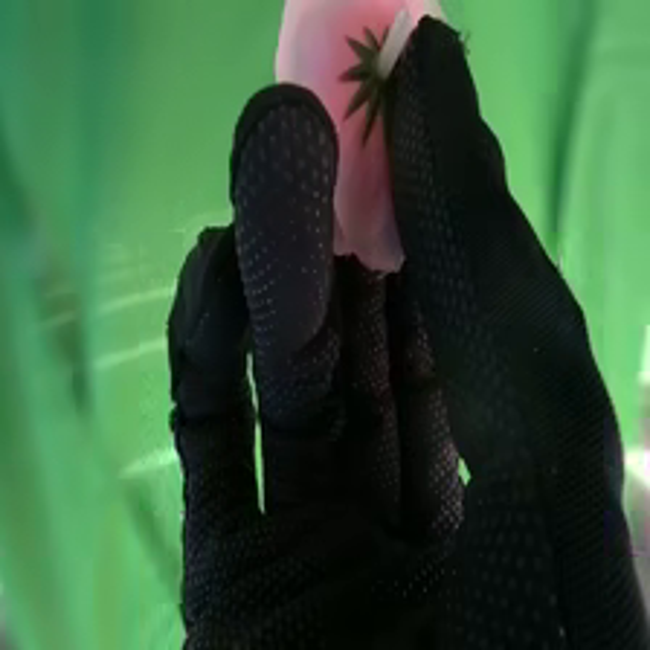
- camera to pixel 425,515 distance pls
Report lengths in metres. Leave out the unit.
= 0.103
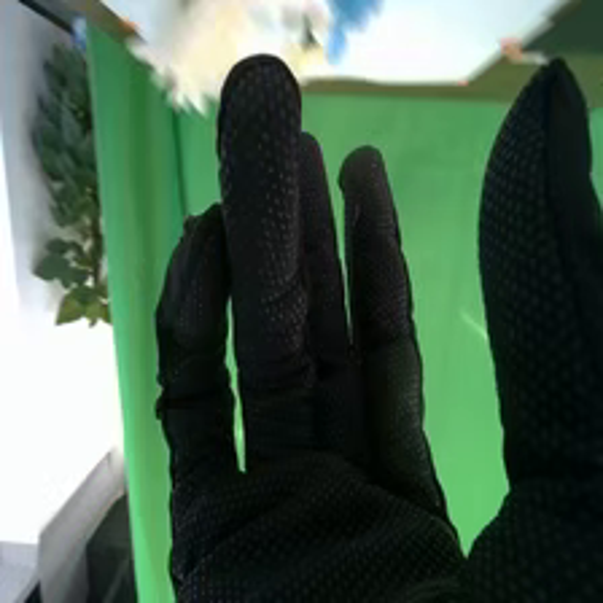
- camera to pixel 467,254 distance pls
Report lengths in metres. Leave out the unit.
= 0.392
